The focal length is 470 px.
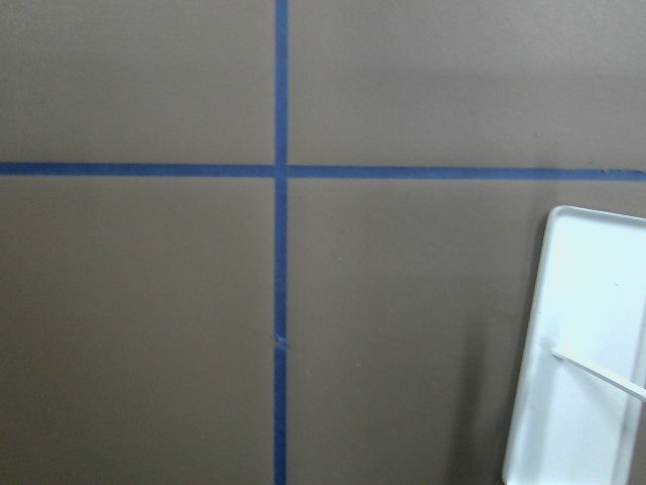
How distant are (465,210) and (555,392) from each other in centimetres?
17.1

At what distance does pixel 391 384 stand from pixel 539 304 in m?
0.139

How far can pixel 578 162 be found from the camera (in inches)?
15.13

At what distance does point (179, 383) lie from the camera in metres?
0.364

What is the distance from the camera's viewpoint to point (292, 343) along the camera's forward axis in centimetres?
37.0

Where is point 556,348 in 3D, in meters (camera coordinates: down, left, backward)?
(0.085, -0.194, -0.389)

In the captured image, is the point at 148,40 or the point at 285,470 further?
the point at 285,470

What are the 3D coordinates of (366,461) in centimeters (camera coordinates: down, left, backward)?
(17.5, -3.5, -38.0)

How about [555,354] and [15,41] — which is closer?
[15,41]

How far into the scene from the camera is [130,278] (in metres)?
0.357

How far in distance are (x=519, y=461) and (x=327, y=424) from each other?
16.5 centimetres

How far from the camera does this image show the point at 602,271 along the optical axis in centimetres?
39.0

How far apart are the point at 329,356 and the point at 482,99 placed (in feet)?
0.782

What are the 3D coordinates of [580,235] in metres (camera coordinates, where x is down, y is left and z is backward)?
(-0.008, -0.212, -0.387)

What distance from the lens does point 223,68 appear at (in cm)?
35.6

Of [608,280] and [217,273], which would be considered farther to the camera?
[608,280]

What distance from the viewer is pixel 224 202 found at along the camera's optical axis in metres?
0.361

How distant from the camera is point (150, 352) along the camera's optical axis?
14.21 inches

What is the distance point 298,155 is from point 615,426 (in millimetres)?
350

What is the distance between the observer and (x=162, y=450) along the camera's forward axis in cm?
36.5

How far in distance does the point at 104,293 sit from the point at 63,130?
125 millimetres
